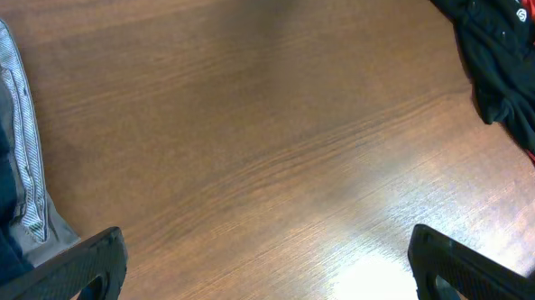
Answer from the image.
Break down the path from the hand to the navy garment @ (3, 264) into its three gripper-frame parts. A rough figure will do.
=> Left: 22 centimeters, down: 12 centimeters, forward: 10 centimeters
